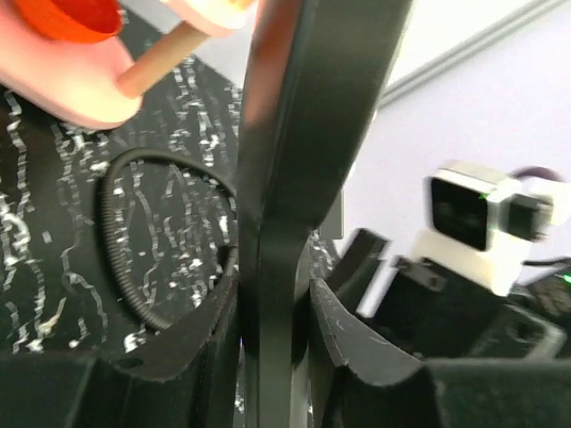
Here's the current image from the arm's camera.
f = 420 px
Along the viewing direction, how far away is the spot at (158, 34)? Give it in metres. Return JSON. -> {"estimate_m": 0.673}
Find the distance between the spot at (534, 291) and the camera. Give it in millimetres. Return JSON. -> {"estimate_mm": 260}
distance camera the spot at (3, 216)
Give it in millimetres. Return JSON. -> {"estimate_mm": 331}
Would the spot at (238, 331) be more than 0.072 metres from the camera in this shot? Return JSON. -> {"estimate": true}
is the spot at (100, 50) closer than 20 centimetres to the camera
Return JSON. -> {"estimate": false}
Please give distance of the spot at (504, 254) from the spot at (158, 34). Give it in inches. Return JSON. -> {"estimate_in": 25.1}
